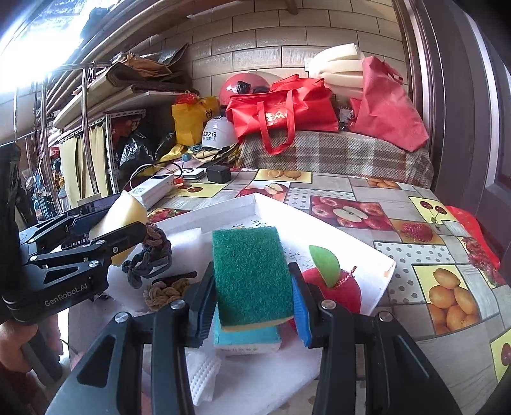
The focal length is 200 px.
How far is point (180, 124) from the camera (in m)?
0.82
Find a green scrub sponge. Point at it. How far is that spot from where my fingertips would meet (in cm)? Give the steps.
Where the fingertips would meet: at (254, 270), depth ~ 12.9 cm
Green scrub sponge: at (252, 277), depth ~ 10.1 cm
Forward = object depth - fingertip depth = 10.1 - 12.9 = -2.8 cm
Right of the fingertips ~ -0.1 cm
Down from the fingertips ~ -0.5 cm
Distance = sqrt(forward**2 + right**2 + down**2) = sqrt((-2.8)**2 + (-0.1)**2 + (-0.5)**2) = 2.8 cm
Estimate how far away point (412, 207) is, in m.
0.34
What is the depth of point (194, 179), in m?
0.57
